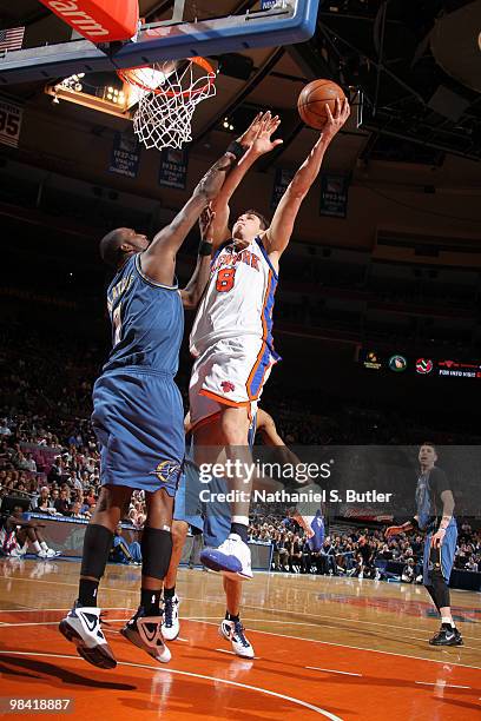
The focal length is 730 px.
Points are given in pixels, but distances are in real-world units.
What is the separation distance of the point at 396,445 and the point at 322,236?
341 inches

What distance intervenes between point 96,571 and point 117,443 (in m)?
0.58

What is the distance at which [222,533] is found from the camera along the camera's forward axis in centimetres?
446

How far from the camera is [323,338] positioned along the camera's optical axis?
92.1ft

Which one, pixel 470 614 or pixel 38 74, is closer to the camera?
pixel 38 74

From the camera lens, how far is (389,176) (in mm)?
26031

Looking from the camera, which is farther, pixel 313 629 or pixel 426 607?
pixel 426 607

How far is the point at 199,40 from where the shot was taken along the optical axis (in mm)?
4383

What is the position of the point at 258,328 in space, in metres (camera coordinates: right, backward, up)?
(0.11, -4.42, 0.19)

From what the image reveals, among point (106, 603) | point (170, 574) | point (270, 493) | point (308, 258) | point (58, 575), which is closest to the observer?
point (170, 574)

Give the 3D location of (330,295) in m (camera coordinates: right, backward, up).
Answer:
(3.42, -27.84, 2.48)

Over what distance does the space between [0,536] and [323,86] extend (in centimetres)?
996

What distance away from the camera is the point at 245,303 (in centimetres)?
445

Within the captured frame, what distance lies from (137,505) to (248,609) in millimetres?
7247

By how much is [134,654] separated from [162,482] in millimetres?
1420

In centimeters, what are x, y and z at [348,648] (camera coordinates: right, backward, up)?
(84, -570, -224)

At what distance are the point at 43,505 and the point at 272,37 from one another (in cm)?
1084

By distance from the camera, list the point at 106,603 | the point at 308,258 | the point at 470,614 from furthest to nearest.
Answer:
the point at 308,258 → the point at 470,614 → the point at 106,603

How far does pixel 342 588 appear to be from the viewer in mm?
14688

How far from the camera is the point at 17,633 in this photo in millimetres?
4516

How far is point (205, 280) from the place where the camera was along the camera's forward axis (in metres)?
4.23

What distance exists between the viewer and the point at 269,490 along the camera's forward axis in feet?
40.8

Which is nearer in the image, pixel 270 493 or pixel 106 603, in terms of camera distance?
pixel 106 603
